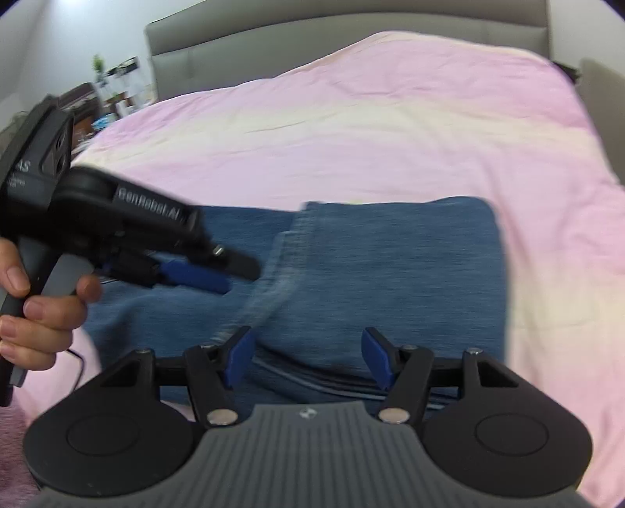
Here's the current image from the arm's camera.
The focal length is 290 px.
estimated depth of the bed at pixel (x=390, y=129) (cm): 49.9
farthest of pixel (x=500, y=374) and pixel (x=353, y=66): pixel (x=353, y=66)
closer one (pixel (x=395, y=56), pixel (x=370, y=14)): pixel (x=395, y=56)
dist pixel (x=302, y=32) to the bed at pixel (x=390, y=129) (cm): 81.4
pixel (x=349, y=176)-pixel (x=302, y=32) closer to camera: pixel (x=349, y=176)
pixel (x=369, y=194) observed depth (cm): 37.9
